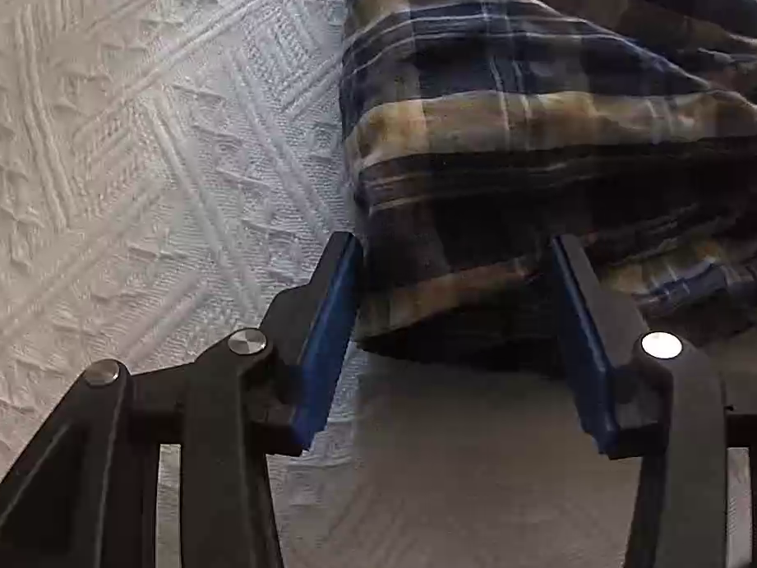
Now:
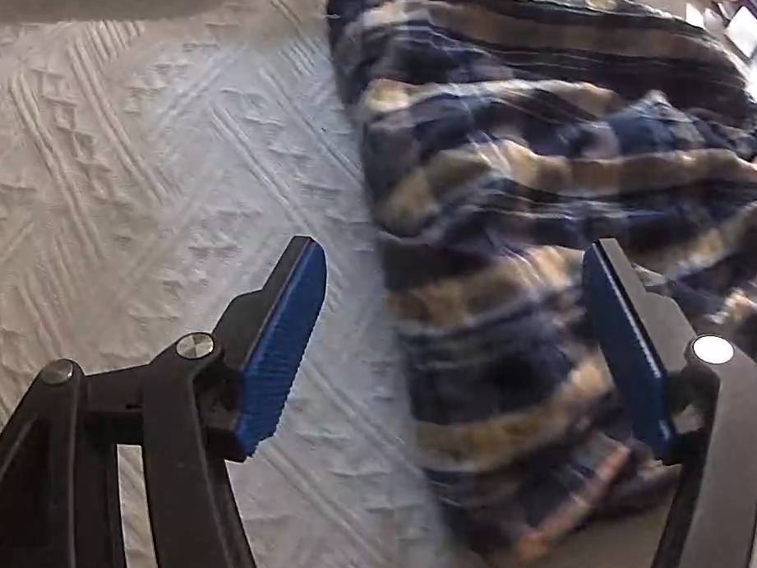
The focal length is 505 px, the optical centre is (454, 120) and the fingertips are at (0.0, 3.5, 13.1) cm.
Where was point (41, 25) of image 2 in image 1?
out of view
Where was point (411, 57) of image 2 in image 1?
out of view
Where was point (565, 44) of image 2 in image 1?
out of view
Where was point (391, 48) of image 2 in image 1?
out of view
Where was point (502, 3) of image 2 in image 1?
out of view
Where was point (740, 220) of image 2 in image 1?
[755, 84]
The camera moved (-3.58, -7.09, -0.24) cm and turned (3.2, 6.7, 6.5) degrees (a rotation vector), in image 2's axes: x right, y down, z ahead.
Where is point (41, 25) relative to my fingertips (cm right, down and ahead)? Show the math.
In image 1: out of view, so can't triangulate
Depth by eye: about 17.7 cm
Right of the camera: about -19.7 cm
Down from the camera: about -4.5 cm
From the fingertips = (right, down, depth) - fingertips = (-19.7, -4.5, 17.7) - (0.0, 3.5, 13.1) = (-19.7, -8.0, 4.6) cm
Would the fingertips close on that exact spot? no
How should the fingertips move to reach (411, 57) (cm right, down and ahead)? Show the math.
In image 1: out of view, so can't triangulate
Depth by eye: about 20.2 cm
Right of the camera = (x - centre x) * depth / focal length = (411 - 454) * 20.2 / 505 = -1.7 cm
Down from the camera = (y - centre y) * depth / focal length = (57 - 120) * 20.2 / 505 = -2.5 cm
From the fingertips = (right, down, depth) - fingertips = (-1.7, -2.5, 20.2) - (0.0, 3.5, 13.1) = (-1.7, -6.0, 7.1) cm
Would the fingertips close on that exact spot? no
